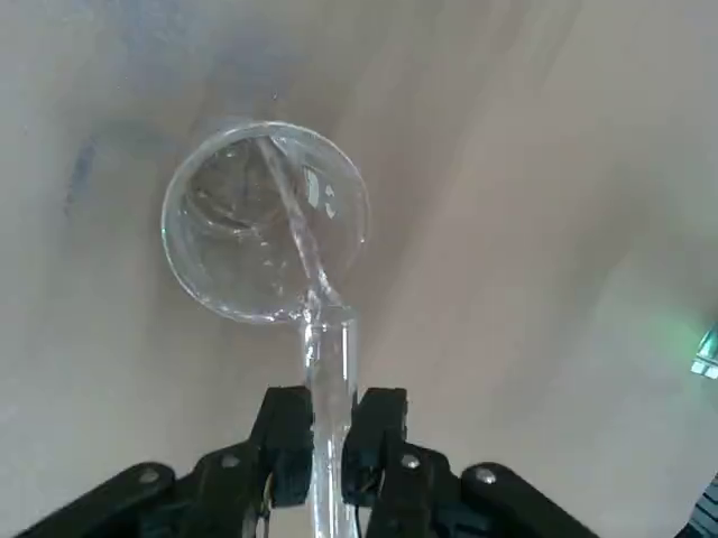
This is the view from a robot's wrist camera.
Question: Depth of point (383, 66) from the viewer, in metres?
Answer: about 0.247 metres

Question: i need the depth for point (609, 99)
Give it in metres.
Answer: about 0.317 metres

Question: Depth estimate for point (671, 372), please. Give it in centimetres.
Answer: about 49.6 centimetres

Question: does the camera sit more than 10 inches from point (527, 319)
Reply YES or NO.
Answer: YES

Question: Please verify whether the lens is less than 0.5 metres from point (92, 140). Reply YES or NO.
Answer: YES

